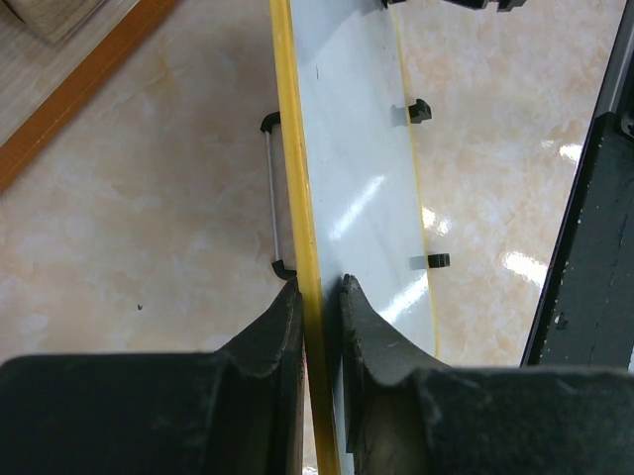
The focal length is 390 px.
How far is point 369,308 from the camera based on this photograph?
109 millimetres

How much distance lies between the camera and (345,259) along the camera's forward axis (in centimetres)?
15.0

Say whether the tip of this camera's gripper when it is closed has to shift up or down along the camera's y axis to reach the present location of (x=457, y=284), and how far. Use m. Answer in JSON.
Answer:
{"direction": "down", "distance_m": 0.030}

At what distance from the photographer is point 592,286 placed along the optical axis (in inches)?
17.44

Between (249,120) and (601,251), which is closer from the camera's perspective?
(249,120)

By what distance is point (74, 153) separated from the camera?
12.78 inches

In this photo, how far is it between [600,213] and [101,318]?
54.3 cm

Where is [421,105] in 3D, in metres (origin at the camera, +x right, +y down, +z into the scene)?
(0.099, -0.132, 0.383)

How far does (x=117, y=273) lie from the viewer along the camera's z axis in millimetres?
325

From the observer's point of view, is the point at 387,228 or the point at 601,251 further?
the point at 601,251

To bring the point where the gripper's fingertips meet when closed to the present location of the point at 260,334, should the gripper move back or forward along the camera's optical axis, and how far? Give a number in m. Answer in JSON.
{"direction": "back", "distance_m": 0.059}

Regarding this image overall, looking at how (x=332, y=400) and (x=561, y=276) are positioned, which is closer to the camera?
(x=332, y=400)

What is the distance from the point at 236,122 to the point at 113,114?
10.5 centimetres

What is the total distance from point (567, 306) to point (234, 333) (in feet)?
1.20

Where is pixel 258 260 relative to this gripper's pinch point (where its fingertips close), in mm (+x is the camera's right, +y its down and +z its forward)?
(-60, 2, 206)

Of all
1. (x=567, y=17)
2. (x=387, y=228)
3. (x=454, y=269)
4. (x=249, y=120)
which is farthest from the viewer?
(x=567, y=17)

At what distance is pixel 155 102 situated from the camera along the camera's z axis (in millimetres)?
344

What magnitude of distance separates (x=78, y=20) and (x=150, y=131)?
4.00 inches

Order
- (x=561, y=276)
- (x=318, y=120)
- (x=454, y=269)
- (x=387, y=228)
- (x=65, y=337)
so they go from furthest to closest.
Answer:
(x=561, y=276) → (x=454, y=269) → (x=65, y=337) → (x=387, y=228) → (x=318, y=120)

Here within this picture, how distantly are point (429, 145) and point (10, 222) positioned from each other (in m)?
0.39

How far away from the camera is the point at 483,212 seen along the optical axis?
420mm

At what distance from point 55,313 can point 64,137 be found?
0.15 m

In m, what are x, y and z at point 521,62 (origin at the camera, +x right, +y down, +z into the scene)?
(0.235, -0.207, 0.451)

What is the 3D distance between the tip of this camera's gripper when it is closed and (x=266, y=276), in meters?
0.21

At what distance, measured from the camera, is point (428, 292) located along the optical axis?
37.0 cm

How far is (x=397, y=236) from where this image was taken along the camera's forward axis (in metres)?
0.26

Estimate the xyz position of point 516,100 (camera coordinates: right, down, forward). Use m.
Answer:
(0.225, -0.160, 0.444)
